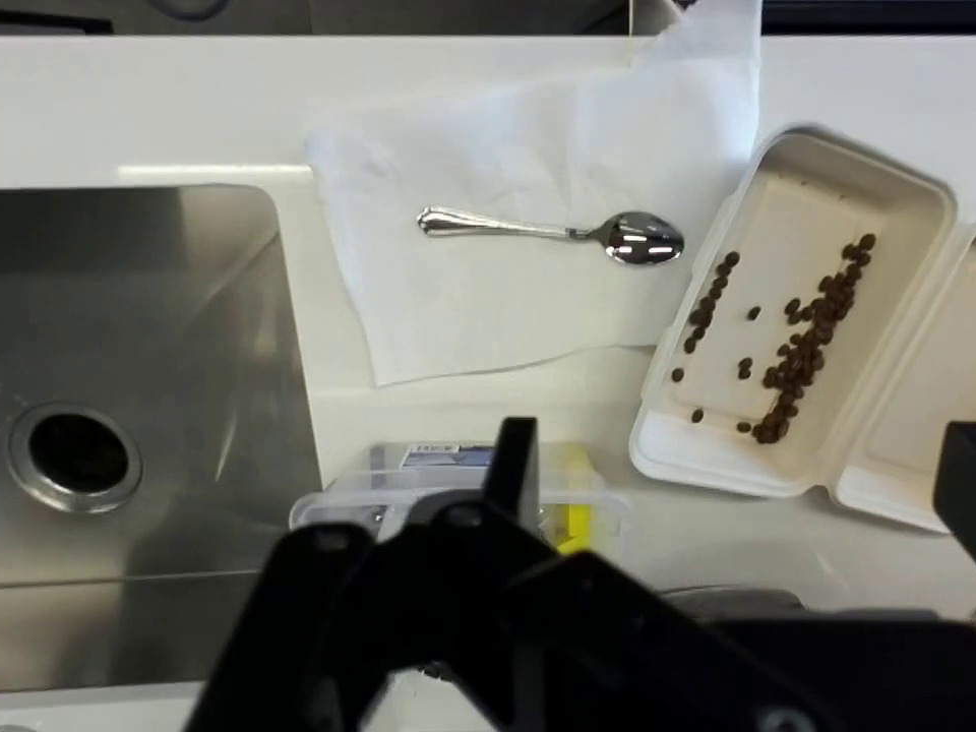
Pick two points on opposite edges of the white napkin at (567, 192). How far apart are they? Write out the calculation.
Actual size ≈ 17.7 cm
Opposite edges: (534, 84), (613, 344)
Apparent size = √((613 − 534)² + (344 − 84)²) = 272 px
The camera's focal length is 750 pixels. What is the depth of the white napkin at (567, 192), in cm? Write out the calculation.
Depth = focal length × actual size ÷ apparent size = 750 × 17.7 ÷ 272 = 48.8 cm
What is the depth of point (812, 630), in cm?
9.3
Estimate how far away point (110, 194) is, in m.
0.464
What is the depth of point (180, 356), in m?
0.505
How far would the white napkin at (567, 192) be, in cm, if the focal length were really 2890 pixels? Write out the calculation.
Depth = focal length × actual size ÷ apparent size = 2890 × 17.7 ÷ 272 = 188.1 cm
